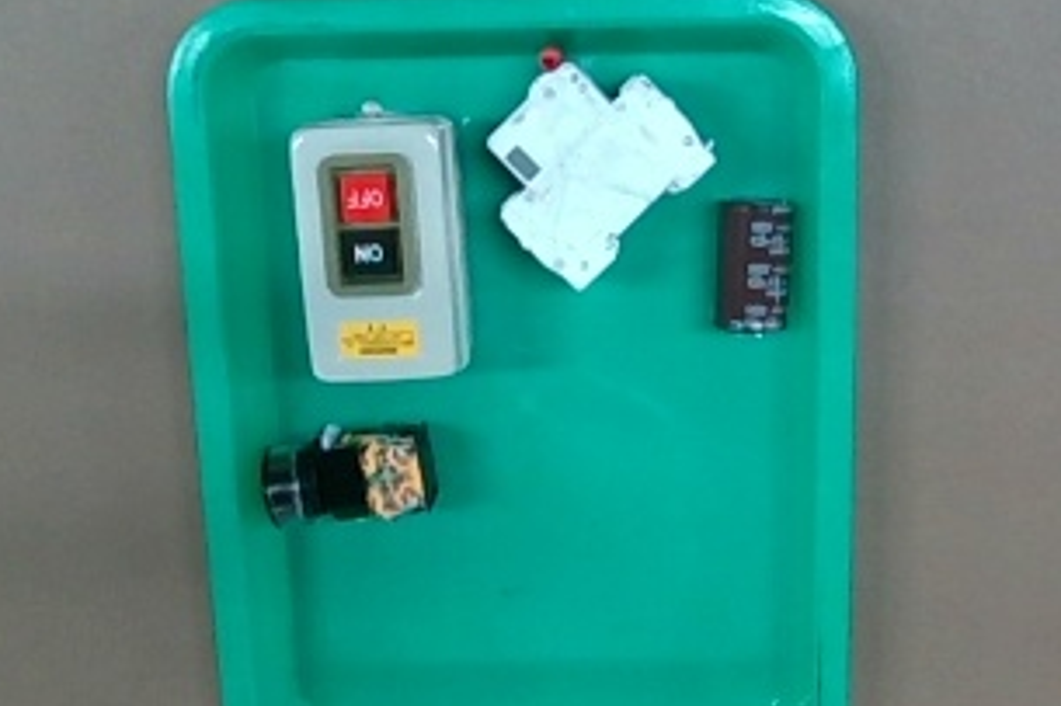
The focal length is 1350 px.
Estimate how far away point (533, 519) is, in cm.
57.5
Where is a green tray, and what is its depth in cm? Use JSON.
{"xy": [613, 610], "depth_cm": 58.3}
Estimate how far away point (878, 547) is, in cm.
57.5
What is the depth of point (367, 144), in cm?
49.3
